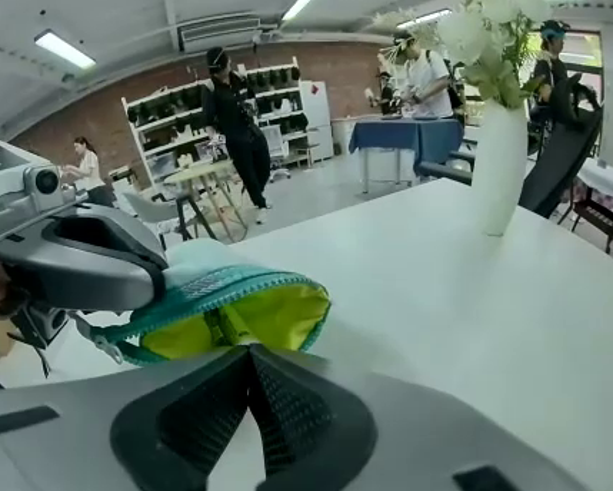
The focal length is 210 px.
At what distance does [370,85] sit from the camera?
161.68 inches

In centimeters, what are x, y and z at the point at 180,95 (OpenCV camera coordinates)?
(-185.9, -242.8, 260.6)

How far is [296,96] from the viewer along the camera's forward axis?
11.171 ft

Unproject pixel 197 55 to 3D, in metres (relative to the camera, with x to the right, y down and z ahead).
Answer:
(-1.689, -3.390, 2.710)

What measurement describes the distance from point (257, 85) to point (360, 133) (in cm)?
221.1

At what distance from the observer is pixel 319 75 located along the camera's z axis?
3.612 metres

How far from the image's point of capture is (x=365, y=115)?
4.335 meters

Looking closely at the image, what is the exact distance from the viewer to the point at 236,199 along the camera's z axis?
9.695 ft

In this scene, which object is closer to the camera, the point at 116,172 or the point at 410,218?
the point at 410,218

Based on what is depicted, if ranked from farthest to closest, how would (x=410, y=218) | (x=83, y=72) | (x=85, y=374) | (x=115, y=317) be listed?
1. (x=83, y=72)
2. (x=410, y=218)
3. (x=115, y=317)
4. (x=85, y=374)

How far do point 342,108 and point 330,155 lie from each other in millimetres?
1072

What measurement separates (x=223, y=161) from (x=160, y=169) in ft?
7.281

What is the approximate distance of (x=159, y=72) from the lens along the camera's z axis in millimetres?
2554

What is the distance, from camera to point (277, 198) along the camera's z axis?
109.36 inches

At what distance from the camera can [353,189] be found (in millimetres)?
2669

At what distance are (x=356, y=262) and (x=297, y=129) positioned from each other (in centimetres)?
399.2

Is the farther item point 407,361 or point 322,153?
point 322,153

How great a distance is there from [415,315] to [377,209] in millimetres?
235

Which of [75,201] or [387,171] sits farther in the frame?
[387,171]

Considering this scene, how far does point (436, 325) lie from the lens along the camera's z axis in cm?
19.5

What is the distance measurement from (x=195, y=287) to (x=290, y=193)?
9.337 feet

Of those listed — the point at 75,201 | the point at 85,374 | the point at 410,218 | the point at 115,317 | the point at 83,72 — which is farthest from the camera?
the point at 83,72

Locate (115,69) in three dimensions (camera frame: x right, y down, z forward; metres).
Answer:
(-3.130, -3.189, 2.158)
